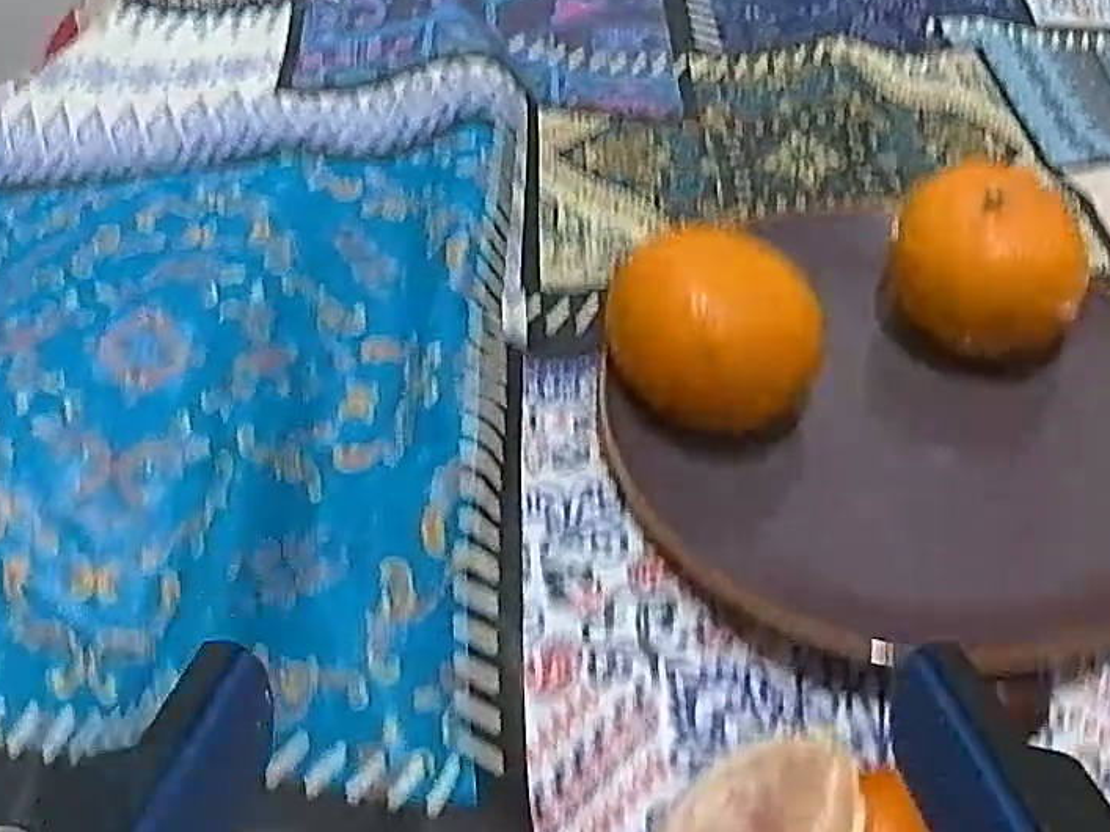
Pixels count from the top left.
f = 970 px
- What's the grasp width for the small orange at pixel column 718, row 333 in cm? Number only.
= 6.2
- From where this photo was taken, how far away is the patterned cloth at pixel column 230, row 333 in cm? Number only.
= 28.7
